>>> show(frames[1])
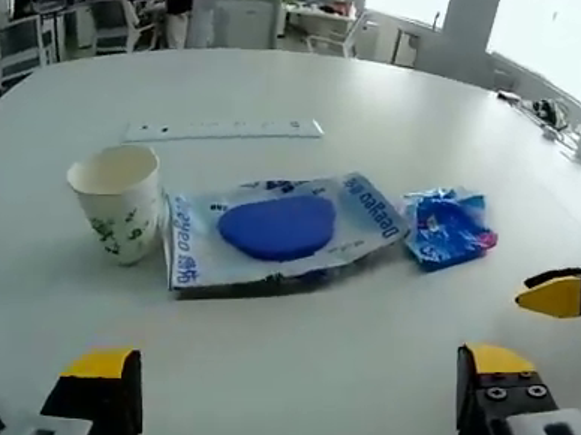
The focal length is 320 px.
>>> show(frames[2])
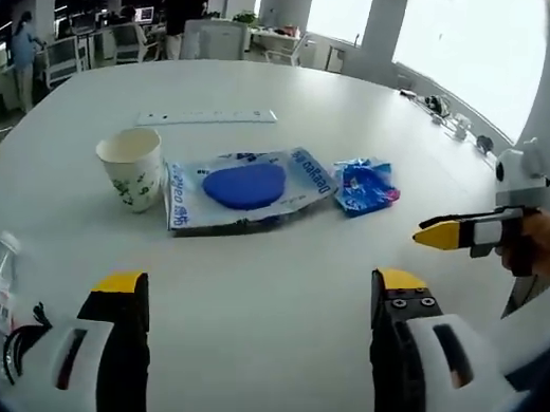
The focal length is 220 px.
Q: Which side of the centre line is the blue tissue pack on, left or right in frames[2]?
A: right
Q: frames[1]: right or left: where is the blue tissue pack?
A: right
